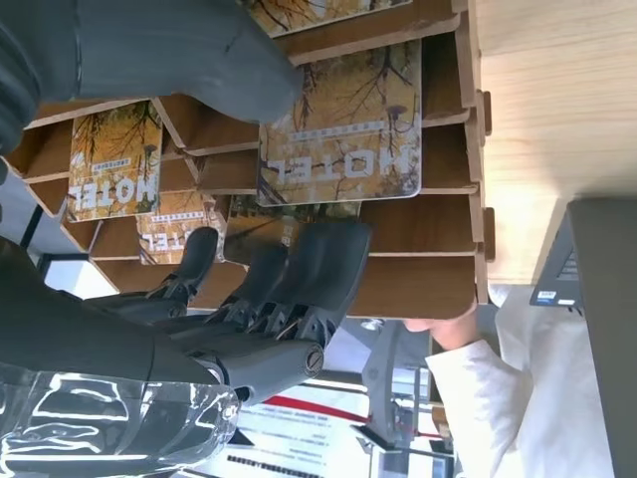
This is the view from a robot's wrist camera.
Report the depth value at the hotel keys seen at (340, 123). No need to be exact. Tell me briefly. From the viewpoint of this photo, the hotel keys seen at (340, 123) is 0.13m away.
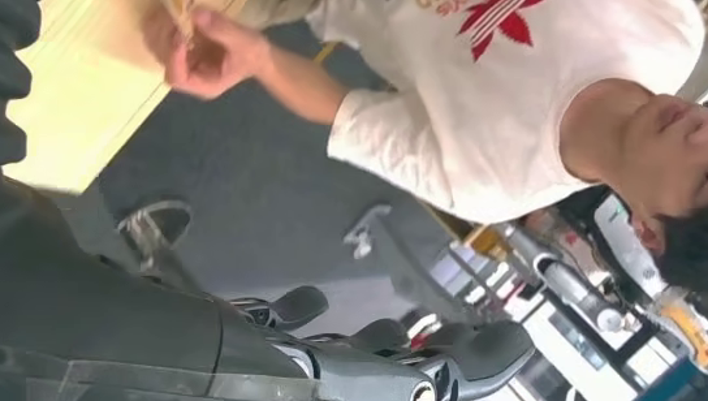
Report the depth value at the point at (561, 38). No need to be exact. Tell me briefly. From the viewpoint of this photo, the point at (561, 38) is 0.71m away.
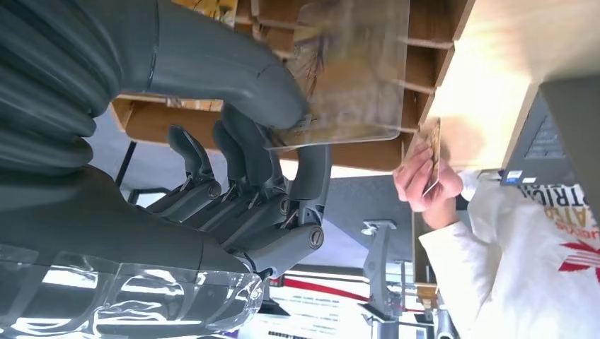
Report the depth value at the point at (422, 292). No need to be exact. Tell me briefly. From the viewpoint of this photo, the point at (422, 292) is 2.32m away.
